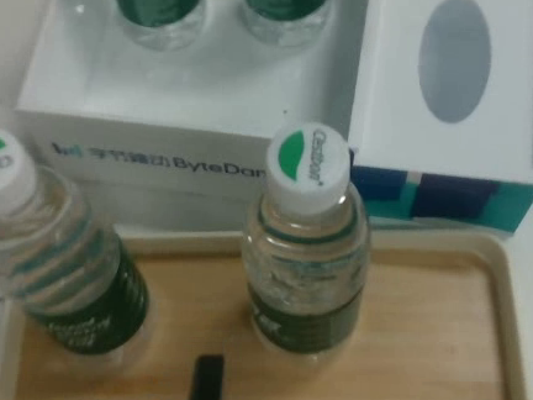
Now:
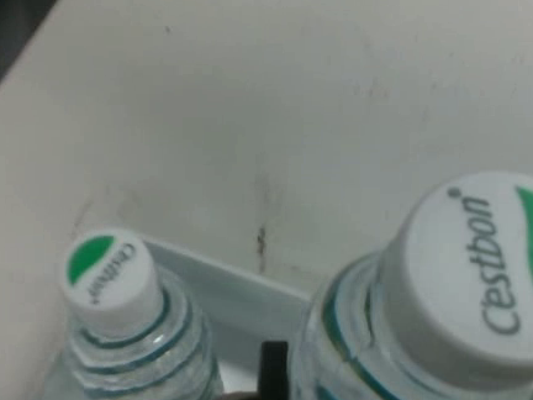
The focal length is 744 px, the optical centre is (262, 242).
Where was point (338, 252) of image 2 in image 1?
out of view
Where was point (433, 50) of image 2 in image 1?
out of view
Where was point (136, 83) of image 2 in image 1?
out of view
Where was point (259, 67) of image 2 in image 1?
out of view
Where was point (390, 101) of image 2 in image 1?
out of view
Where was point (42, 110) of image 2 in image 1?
out of view
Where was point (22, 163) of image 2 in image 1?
out of view
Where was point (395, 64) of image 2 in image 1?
out of view
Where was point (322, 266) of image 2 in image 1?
out of view
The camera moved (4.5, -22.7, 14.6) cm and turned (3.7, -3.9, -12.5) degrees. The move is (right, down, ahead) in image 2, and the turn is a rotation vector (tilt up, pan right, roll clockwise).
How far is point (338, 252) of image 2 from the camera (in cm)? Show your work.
Match in image 1: out of view, so can't triangulate
Depth ≈ 45.7 cm
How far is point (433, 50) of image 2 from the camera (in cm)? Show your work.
Match in image 1: out of view, so can't triangulate
Depth ≈ 52.8 cm
